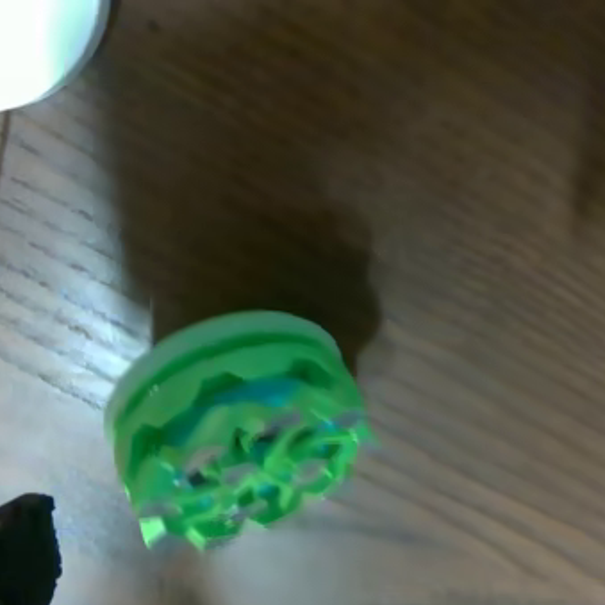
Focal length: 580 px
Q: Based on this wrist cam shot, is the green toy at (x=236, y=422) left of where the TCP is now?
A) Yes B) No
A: A
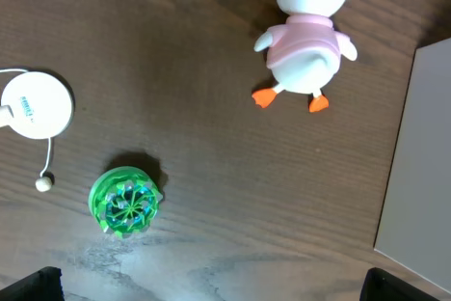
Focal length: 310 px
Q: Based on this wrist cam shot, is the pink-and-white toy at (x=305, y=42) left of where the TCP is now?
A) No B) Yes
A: A
